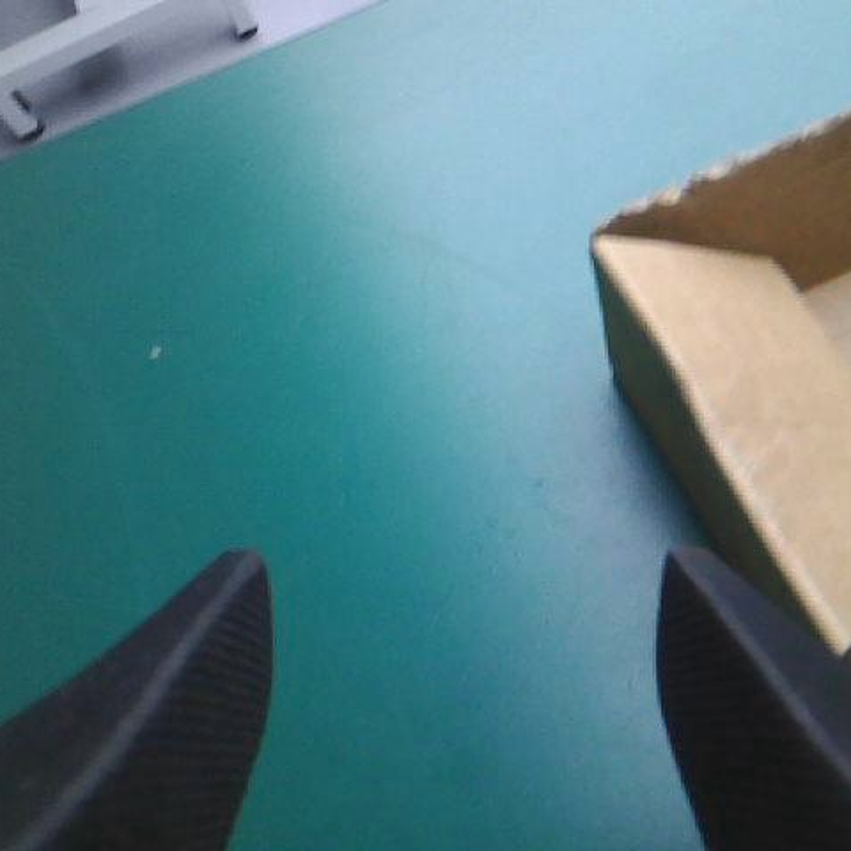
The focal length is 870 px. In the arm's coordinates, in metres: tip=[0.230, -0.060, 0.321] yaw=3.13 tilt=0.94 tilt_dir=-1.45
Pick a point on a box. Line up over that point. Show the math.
Box: pixel (818, 305)
Where the gripper would land: (602, 823)
Gap right in the image ~ 0.128 m
Gap up in the image ~ 0.222 m
Image right, in the arm's axes = (cos(yaw), sin(yaw)) = (cos(3.13), sin(3.13)) = (-1.000, 0.012)
Image up, in the arm's axes = (-sin(yaw), cos(yaw)) = (-0.012, -1.000)
Move = gap right * image right + gap up * image up = 0.128 * (-1.000, 0.012) + 0.222 * (-0.012, -1.000) = (-0.131, -0.220) m
Goal = tip + move = (0.230, -0.060) + (-0.131, -0.220) = (0.099, -0.280) m
Length of the move = sqrt((-0.131)**2 + (-0.220)**2) = 0.256 m
Lined up already (within 0.02 m)? 0.256 >= 0.02, so no
